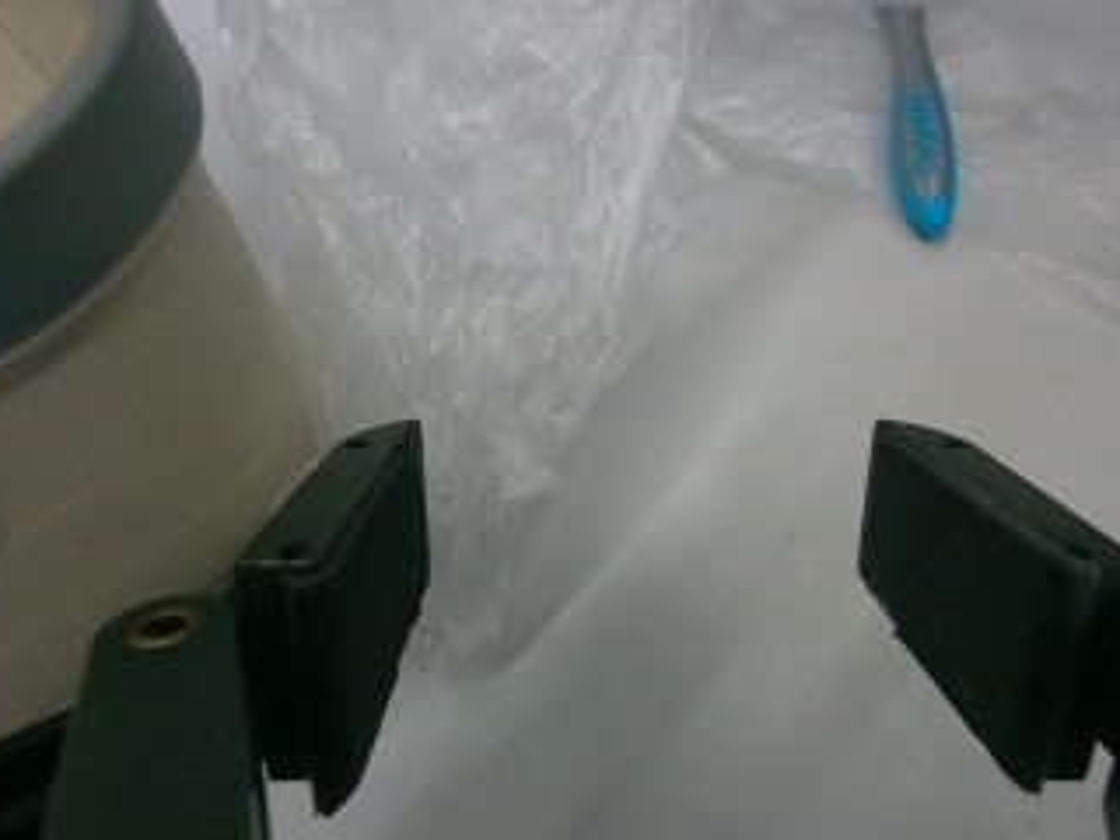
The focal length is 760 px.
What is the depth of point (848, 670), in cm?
12.9
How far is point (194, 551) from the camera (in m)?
0.130
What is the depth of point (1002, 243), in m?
0.173
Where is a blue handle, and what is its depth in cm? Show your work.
Pixel: (922, 148)
Opposite edges: (890, 123), (945, 118)
Apparent size = sqrt((945 - 890)^2 + (123 - 118)^2) = 55 px
Real size ≈ 1.3 cm
Distance = focal length * real size / apparent size = 760 * 1.3 / 55 = 18.0 cm
